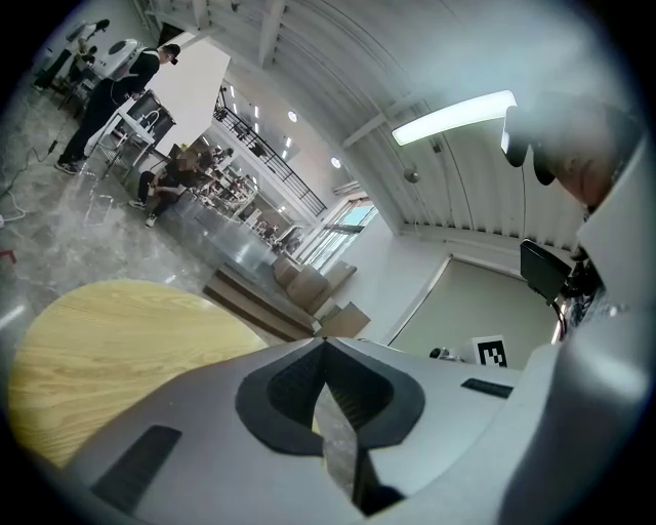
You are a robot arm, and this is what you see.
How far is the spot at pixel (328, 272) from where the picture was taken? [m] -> 3.203 metres.
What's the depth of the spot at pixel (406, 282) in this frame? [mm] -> 2139 millimetres.
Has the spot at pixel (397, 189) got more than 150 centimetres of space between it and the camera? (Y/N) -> Y.
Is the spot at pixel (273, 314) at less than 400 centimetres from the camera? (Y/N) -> Y.
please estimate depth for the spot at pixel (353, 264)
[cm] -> 315.3 centimetres.
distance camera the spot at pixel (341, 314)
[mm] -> 2485 millimetres.
